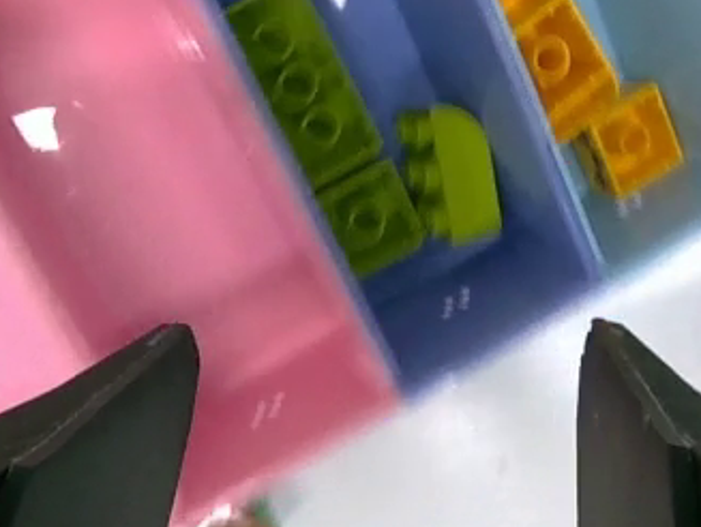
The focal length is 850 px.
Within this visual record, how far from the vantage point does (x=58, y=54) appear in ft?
0.907

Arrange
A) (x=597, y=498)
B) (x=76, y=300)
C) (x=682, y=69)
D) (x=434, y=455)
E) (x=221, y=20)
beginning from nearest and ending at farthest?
(x=597, y=498)
(x=221, y=20)
(x=76, y=300)
(x=682, y=69)
(x=434, y=455)

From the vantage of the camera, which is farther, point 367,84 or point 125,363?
point 367,84

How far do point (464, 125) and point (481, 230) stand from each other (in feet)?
0.121

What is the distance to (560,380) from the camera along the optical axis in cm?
35.0

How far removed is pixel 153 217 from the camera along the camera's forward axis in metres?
0.294

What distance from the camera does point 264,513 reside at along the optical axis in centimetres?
32.6

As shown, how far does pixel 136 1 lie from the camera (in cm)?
27.9

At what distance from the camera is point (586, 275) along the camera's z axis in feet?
0.867

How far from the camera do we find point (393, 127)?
0.307 metres

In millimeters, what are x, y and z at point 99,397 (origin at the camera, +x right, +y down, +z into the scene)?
(-33, 17, 111)

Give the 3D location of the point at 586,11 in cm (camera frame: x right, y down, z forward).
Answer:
(9.0, -9.6, 31.7)

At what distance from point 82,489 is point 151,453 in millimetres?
27

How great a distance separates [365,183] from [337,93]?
1.25 inches

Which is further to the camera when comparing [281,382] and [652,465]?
[281,382]

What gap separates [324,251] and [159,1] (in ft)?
0.355

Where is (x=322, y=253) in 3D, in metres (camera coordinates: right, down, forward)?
(-0.008, -0.003, 0.241)

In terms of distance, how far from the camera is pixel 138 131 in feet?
0.942

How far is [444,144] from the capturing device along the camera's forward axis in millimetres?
282

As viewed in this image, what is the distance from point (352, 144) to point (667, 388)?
0.190 metres

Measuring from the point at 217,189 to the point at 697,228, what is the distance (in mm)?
162

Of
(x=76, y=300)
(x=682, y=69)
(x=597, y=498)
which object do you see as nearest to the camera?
(x=597, y=498)

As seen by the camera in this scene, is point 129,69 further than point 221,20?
Yes
